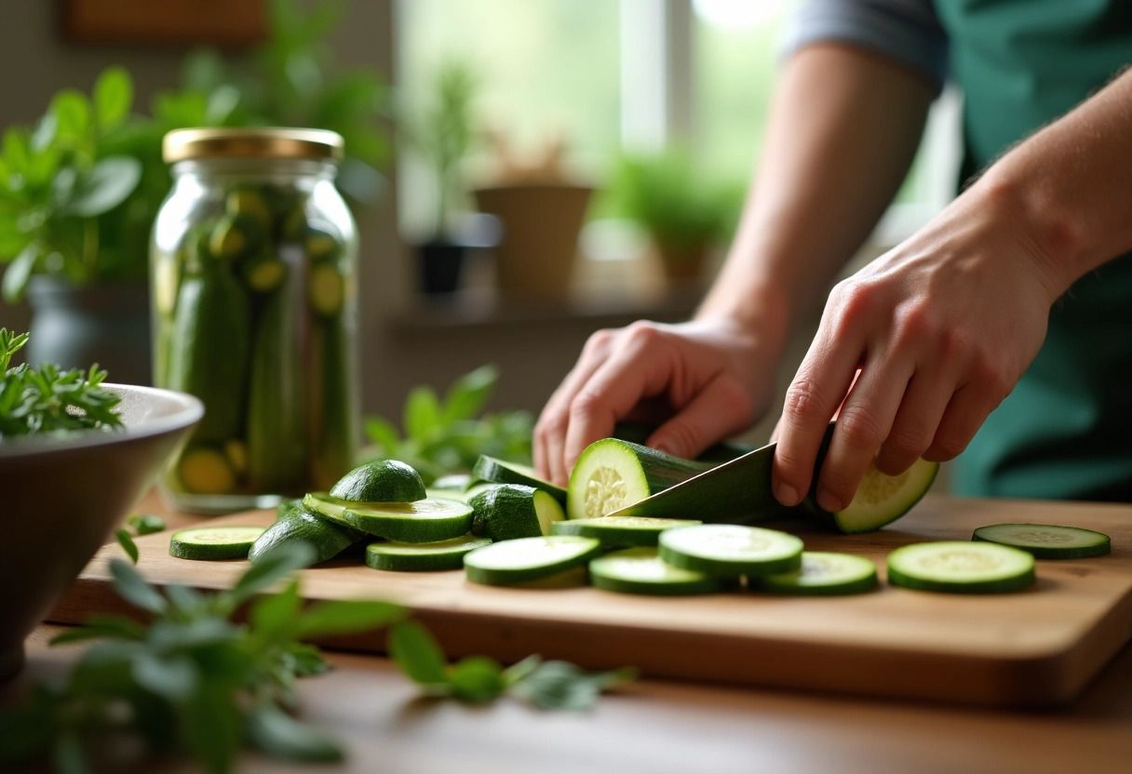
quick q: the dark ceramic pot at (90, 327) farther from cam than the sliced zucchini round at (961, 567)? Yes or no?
Yes
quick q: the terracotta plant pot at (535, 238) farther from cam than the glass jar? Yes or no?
Yes
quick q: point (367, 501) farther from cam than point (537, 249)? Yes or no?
No
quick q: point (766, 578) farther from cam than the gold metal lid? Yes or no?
No
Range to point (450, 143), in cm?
159.9 cm
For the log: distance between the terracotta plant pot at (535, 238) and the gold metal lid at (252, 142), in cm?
81.3 cm
